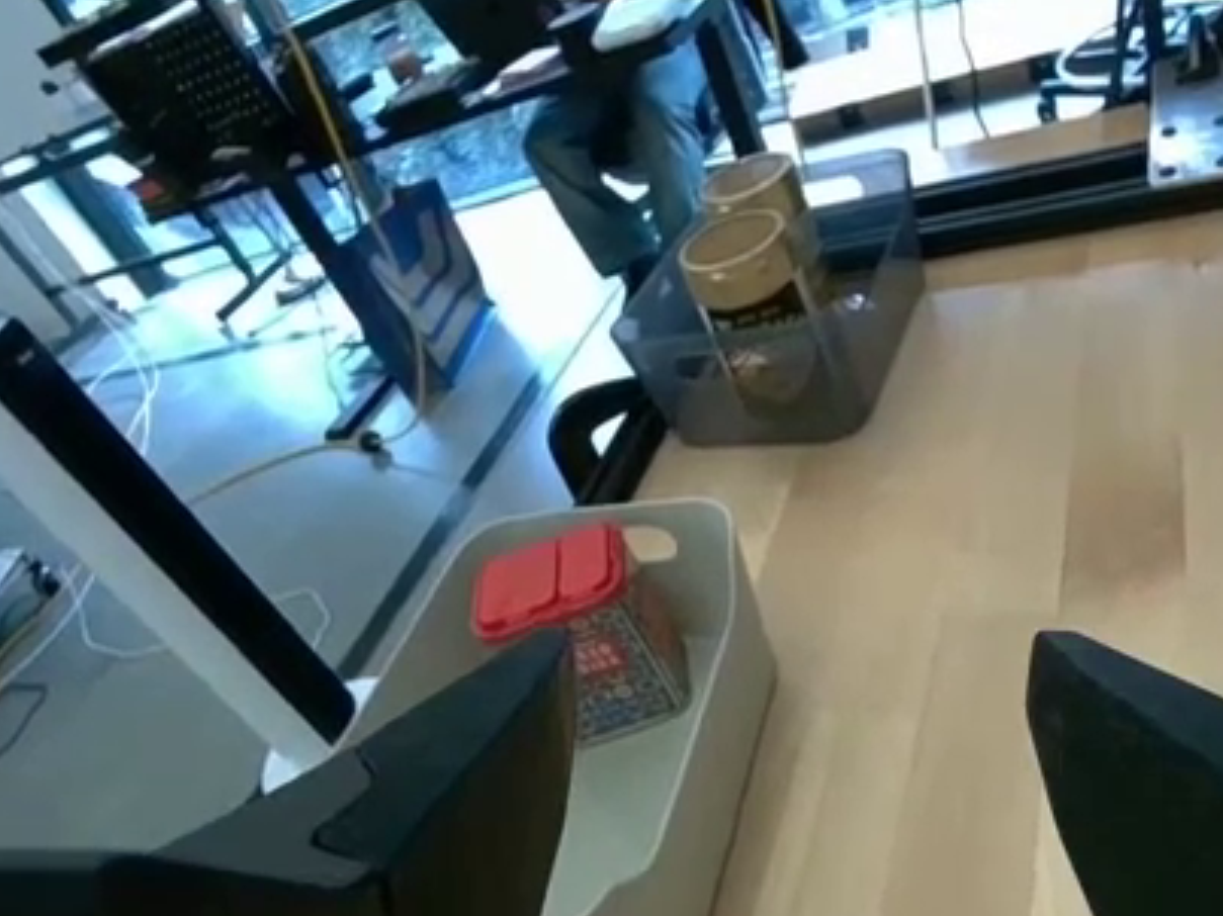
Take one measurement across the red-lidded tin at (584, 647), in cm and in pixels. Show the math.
True size ≈ 9.4 cm
Opposite edges: (532, 543), (627, 733)
Size in the image = √((627 − 532)² + (733 − 543)²) = 212 px
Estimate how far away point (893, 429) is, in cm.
53.1
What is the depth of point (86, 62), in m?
2.180
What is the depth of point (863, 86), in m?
2.990
